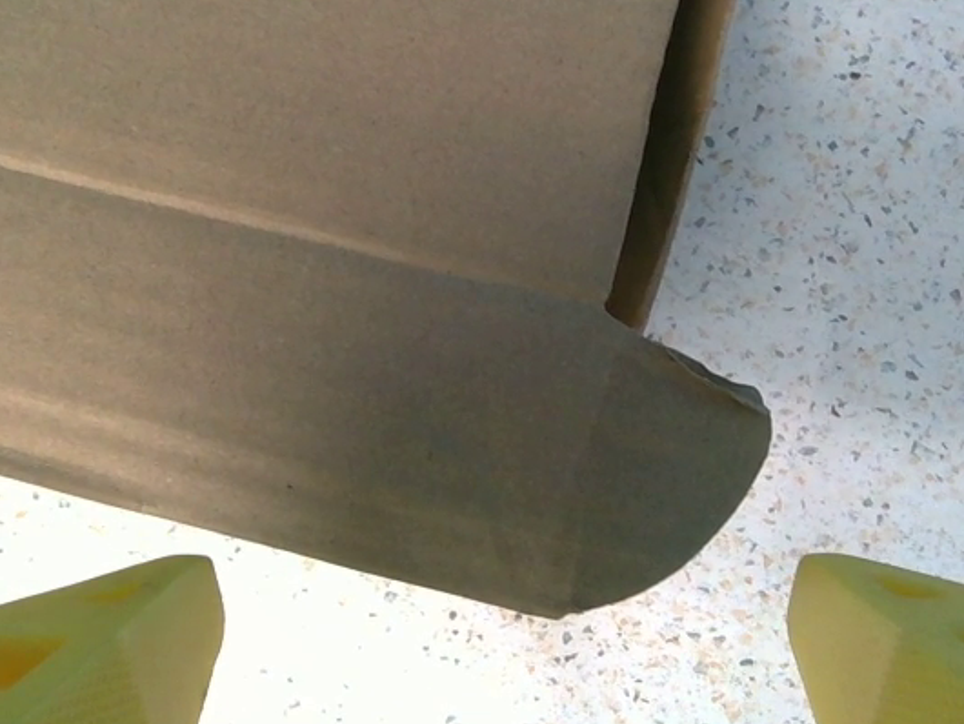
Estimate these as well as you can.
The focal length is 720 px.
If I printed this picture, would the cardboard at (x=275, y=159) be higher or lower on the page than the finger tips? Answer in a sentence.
The cardboard at (x=275, y=159) is higher in the picture.

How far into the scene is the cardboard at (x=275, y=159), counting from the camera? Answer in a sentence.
The distance from the camera to the cardboard at (x=275, y=159) is 124mm.

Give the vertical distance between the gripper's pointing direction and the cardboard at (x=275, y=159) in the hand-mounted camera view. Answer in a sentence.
Measured in the wrist cam image, the cardboard at (x=275, y=159)'s vertical distance from the end effector's aim line is 43mm up.

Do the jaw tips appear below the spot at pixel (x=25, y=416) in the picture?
Yes.

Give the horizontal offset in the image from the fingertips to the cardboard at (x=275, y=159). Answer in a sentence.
Taken left-right from the claw, the cardboard at (x=275, y=159) is located 40mm to the left.

